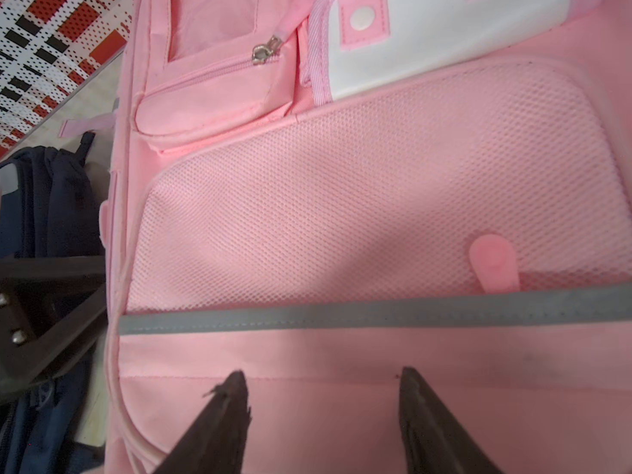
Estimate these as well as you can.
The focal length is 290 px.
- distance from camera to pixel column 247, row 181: 0.154 m
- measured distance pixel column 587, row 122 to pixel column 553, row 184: 0.024 m
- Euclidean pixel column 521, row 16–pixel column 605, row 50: 0.034 m
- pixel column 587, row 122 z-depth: 0.104 m
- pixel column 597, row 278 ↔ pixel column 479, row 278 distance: 0.035 m
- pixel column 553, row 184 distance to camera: 0.105 m
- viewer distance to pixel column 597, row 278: 0.098 m
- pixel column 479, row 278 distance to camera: 0.109 m
